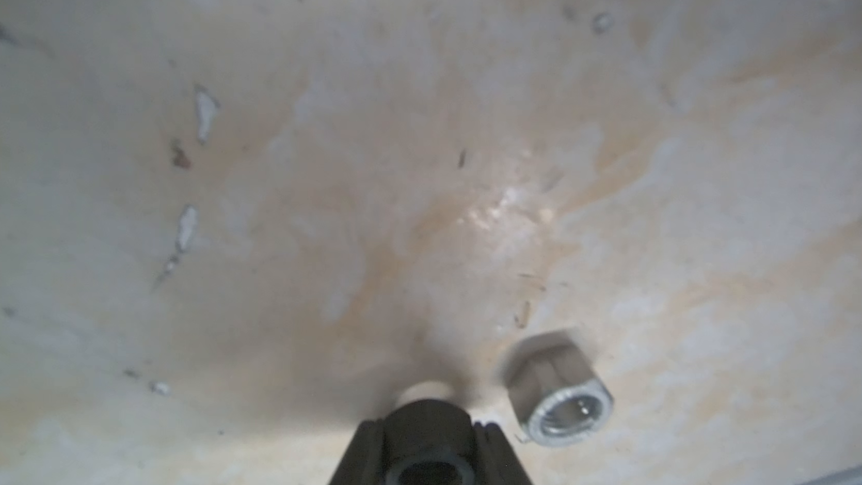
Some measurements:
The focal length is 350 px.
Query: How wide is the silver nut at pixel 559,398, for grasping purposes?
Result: My estimate is 23 mm.
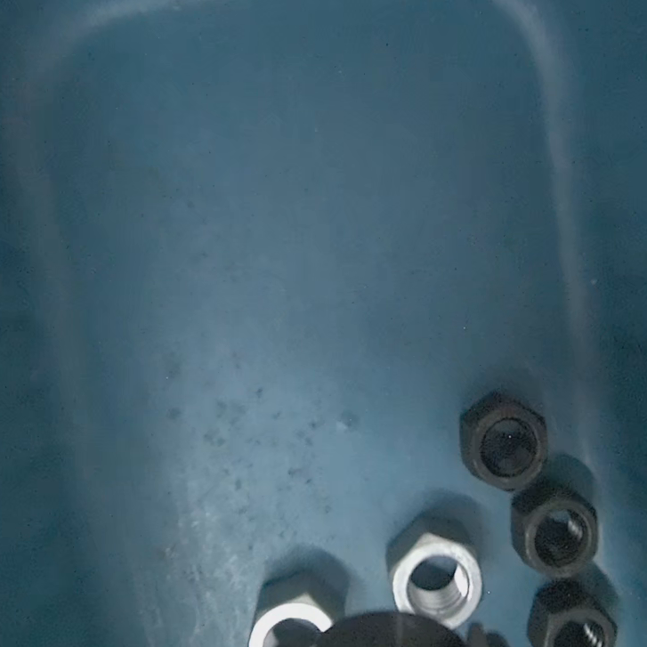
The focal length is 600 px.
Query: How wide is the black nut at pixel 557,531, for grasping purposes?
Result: My estimate is 23 mm.
